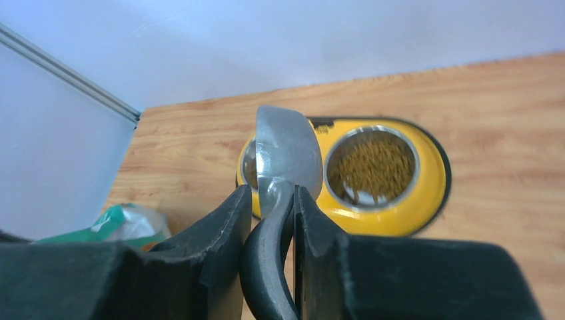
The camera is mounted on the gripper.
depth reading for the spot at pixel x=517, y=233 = 14in
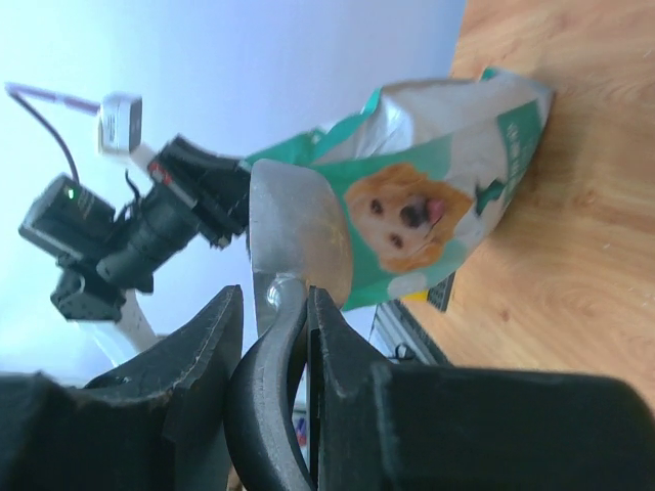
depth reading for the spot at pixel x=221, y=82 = 32in
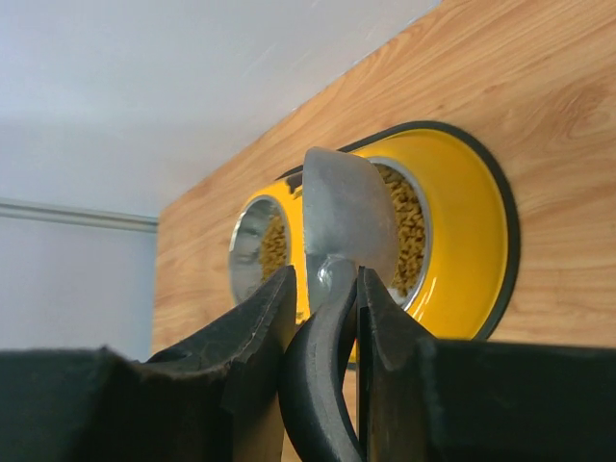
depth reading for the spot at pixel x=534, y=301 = 10in
